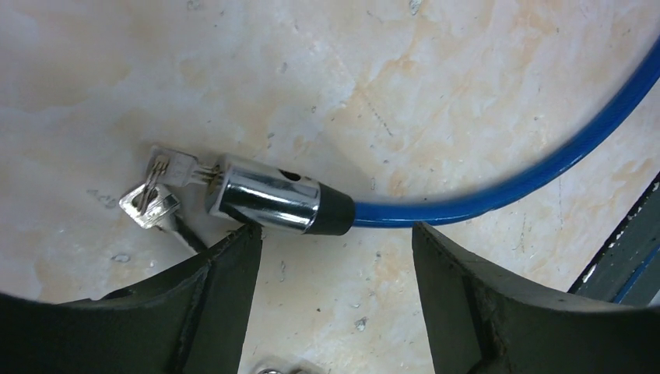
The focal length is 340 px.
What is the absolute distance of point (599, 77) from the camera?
0.220 m

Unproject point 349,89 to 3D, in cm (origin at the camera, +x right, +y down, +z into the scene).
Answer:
(0.7, -4.4, 15.3)

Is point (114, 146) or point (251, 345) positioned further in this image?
point (251, 345)

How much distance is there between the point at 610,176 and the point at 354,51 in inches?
9.35

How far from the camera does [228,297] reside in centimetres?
10.5

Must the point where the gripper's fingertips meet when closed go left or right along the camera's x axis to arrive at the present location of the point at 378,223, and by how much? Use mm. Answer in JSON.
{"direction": "right", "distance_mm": 23}

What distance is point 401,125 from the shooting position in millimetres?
169

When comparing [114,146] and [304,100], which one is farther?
[304,100]

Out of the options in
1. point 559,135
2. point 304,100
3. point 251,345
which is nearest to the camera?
point 304,100

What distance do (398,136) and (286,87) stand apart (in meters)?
0.062

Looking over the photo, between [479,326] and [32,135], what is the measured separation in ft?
0.488

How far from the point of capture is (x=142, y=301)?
65mm

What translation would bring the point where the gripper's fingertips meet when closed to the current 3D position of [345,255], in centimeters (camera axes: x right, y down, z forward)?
(0.5, 1.7, 2.9)

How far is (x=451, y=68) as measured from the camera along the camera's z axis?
0.563 ft

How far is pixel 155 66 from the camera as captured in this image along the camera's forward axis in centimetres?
12.1

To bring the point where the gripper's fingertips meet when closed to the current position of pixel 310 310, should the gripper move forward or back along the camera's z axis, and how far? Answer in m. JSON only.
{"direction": "forward", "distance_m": 0.030}

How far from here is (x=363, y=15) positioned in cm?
14.6

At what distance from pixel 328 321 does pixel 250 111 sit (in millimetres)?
120

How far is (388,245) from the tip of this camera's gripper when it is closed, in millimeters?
51

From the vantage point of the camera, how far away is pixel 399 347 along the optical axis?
0.708 feet

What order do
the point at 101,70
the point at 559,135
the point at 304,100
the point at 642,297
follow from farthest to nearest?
the point at 642,297
the point at 559,135
the point at 304,100
the point at 101,70

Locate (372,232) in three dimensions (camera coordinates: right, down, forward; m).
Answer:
(0.020, 0.024, 0.181)

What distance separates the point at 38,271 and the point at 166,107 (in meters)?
0.078

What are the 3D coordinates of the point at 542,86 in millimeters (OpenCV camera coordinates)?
(125, -60, 202)

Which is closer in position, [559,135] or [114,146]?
[114,146]

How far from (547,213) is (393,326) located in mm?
137

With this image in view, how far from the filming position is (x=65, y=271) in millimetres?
128
